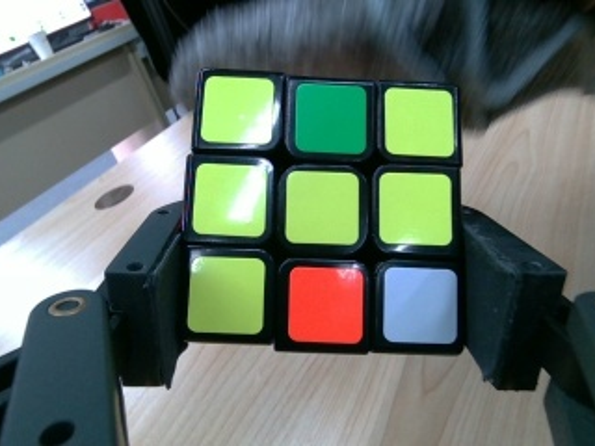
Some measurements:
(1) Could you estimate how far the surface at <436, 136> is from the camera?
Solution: about 0.092 m
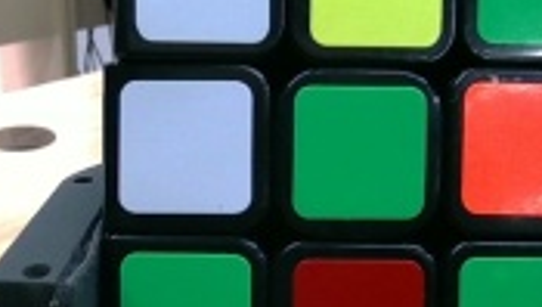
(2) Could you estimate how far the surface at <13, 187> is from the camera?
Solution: about 0.416 m
